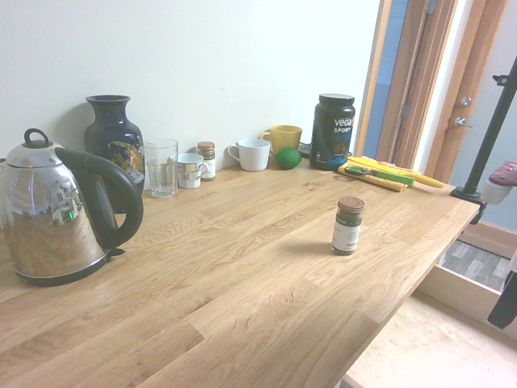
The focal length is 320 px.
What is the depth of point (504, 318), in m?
0.374
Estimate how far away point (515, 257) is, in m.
0.309
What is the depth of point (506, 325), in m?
0.376
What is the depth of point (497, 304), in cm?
37.3
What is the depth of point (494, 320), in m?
0.384
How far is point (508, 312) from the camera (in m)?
0.368
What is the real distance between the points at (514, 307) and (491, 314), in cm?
3.1
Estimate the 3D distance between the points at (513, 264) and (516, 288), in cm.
6.2
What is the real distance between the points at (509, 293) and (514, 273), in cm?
6.1
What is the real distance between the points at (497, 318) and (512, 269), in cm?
10.7
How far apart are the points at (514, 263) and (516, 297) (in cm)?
7.5
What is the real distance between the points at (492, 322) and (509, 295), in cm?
5.0
